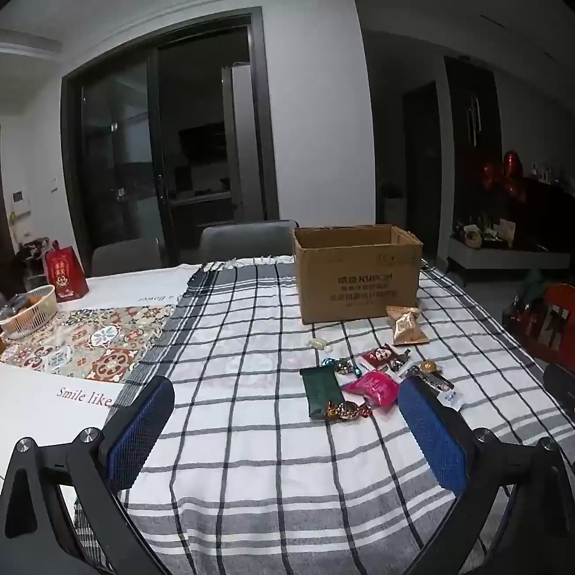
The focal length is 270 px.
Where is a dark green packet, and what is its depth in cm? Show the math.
Pixel: (322, 388)
Edge pixels: (306, 395), (339, 387)
Span in pixels = sqrt((339 - 306)**2 + (395 - 387)**2) = 34 px
True span ~ 4.5 cm
Distance from the camera = focal length * true span / span in pixels = 270 * 4.5 / 34 = 35.7 cm
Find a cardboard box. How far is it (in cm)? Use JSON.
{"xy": [351, 272], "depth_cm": 46.0}
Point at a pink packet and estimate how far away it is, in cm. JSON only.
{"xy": [376, 386], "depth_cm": 31.6}
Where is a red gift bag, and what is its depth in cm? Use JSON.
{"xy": [67, 276], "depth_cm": 69.9}
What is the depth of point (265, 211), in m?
1.57
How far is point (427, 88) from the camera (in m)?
1.99
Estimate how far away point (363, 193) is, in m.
1.48
